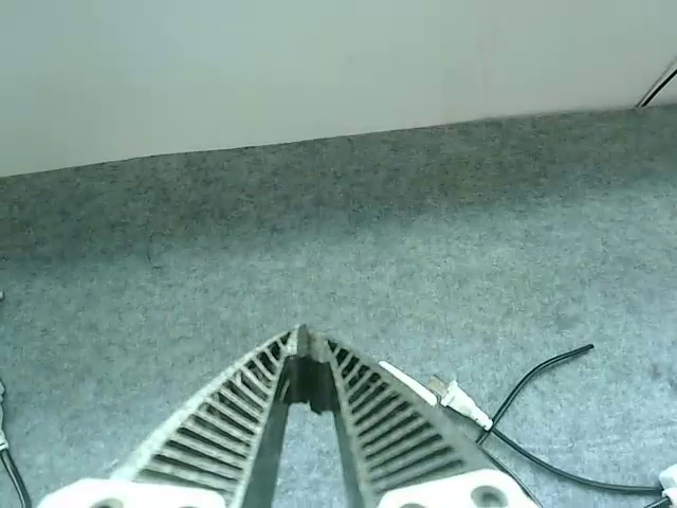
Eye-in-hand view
<question>How far away from the viewer does the pale wall at pixel (x=318, y=64) sit?</question>
<answer>39.2 cm</answer>
<question>Ranking the loose white plug at pixel (x=450, y=397) and the spot at pixel (x=300, y=109) by distance from the camera, which comes out farther?</question>
<answer>the spot at pixel (x=300, y=109)</answer>
<question>How much is the distance from the spot at pixel (x=652, y=147) to the pale wall at pixel (x=318, y=64)?</question>
<answer>33.9 cm</answer>
<question>Estimate the camera's range to the spot at pixel (x=652, y=147).</question>
<answer>47.5 cm</answer>
<question>What's the depth to the spot at pixel (x=321, y=447)?</question>
<answer>33.7 cm</answer>
